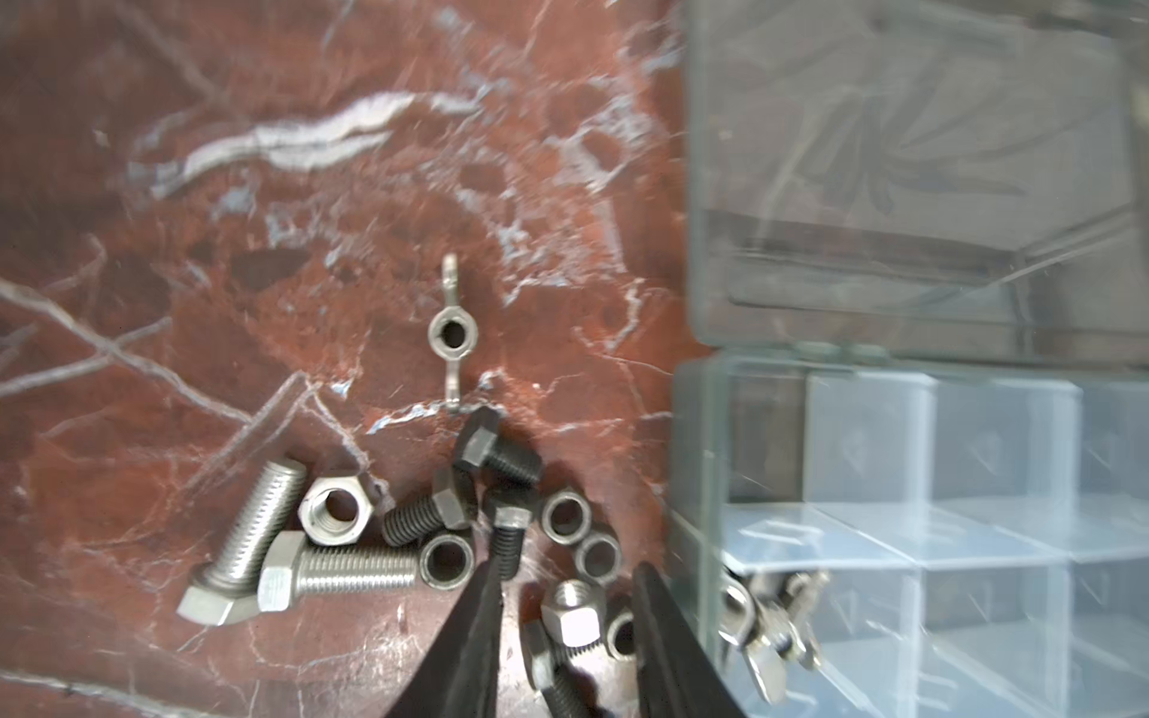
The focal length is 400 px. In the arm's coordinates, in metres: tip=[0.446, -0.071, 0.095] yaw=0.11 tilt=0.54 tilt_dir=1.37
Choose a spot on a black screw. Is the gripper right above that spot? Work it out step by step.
Black screw: pixel (480, 447)
Spot straight below the gripper: (538, 503)
Offset right in the picture ≈ -0.022 m
Offset up in the picture ≈ 0.022 m
Picture right, in the arm's axes = (cos(yaw), sin(yaw)) = (cos(0.11), sin(0.11)) = (0.994, 0.110)
Picture up, in the arm's axes = (-sin(yaw), cos(yaw)) = (-0.110, 0.994)
Move = offset right * picture right + offset up * picture up = -0.022 * (0.994, 0.110) + 0.022 * (-0.110, 0.994) = (-0.024, 0.019) m
Goal = tip + move = (0.446, -0.071) + (-0.024, 0.019) = (0.422, -0.052) m
Length of the move = sqrt((-0.024)^2 + 0.019^2) = 0.031 m
Lined up (within 0.02 m)? 0.031 >= 0.02, so no
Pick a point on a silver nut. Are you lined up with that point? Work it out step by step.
Silver nut: pixel (333, 532)
Spot straight below the gripper: (538, 503)
Offset right in the picture ≈ -0.076 m
Offset up in the picture ≈ -0.008 m
Picture right, in the arm's axes = (cos(yaw), sin(yaw)) = (cos(0.11), sin(0.11)) = (0.994, 0.110)
Picture up, in the arm's axes = (-sin(yaw), cos(yaw)) = (-0.110, 0.994)
Move = offset right * picture right + offset up * picture up = -0.076 * (0.994, 0.110) + (-0.008) * (-0.110, 0.994) = (-0.075, -0.016) m
Goal = tip + move = (0.446, -0.071) + (-0.075, -0.016) = (0.371, -0.087) m
Length of the move = sqrt((-0.075)^2 + (-0.016)^2) = 0.077 m
Lined up (within 0.02 m)? 0.077 >= 0.02, so no
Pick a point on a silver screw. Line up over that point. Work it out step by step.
Silver screw: pixel (217, 602)
Spot straight below the gripper: (538, 503)
Offset right in the picture ≈ -0.106 m
Offset up in the picture ≈ -0.022 m
Picture right, in the arm's axes = (cos(yaw), sin(yaw)) = (cos(0.11), sin(0.11)) = (0.994, 0.110)
Picture up, in the arm's axes = (-sin(yaw), cos(yaw)) = (-0.110, 0.994)
Move = offset right * picture right + offset up * picture up = -0.106 * (0.994, 0.110) + (-0.022) * (-0.110, 0.994) = (-0.103, -0.034) m
Goal = tip + move = (0.446, -0.071) + (-0.103, -0.034) = (0.343, -0.105) m
Length of the move = sqrt((-0.103)^2 + (-0.034)^2) = 0.108 m
Lined up before the move (within 0.02 m)? 0.108 >= 0.02, so no
